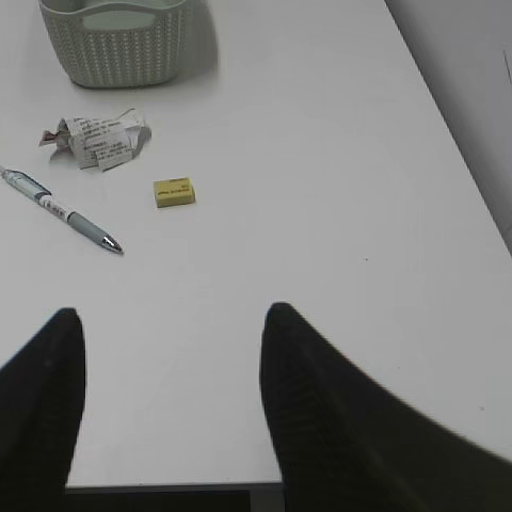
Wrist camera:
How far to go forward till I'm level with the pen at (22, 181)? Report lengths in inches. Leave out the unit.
13.3
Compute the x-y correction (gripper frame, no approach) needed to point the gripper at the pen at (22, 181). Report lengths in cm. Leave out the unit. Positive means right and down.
(-12.5, 7.2)
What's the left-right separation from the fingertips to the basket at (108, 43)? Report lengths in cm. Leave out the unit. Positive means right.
-5.4
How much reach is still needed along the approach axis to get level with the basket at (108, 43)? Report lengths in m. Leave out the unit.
0.420
